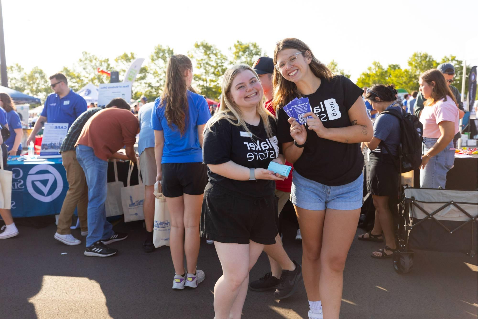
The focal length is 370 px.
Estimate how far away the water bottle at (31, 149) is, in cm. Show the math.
Edges: (31, 141), (31, 157)
Real size ≈ 27.9 cm
Size in the image = 157 − 141 = 16 px
Depth = focal length × real size / size in the image = 370 × 27.9 / 16 = 645.2 cm
